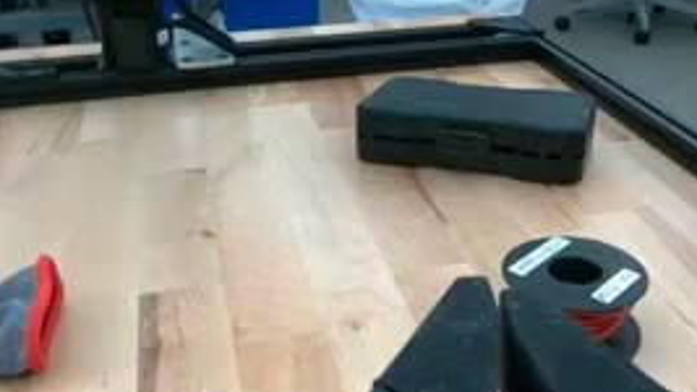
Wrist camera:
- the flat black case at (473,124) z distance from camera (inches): 22.1
